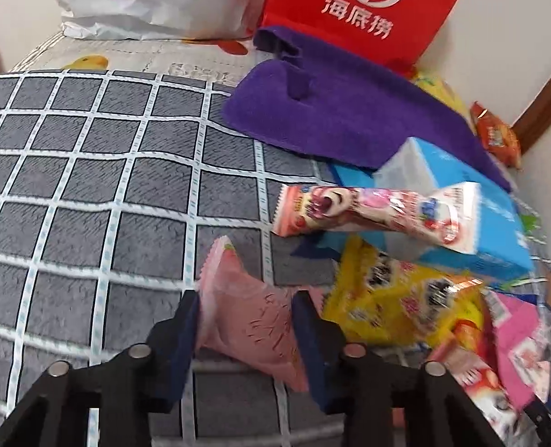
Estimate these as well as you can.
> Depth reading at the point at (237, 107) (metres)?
0.191 metres
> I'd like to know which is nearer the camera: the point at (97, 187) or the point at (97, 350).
The point at (97, 350)
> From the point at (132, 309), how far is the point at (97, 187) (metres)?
0.074 metres
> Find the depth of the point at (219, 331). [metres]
0.113 metres
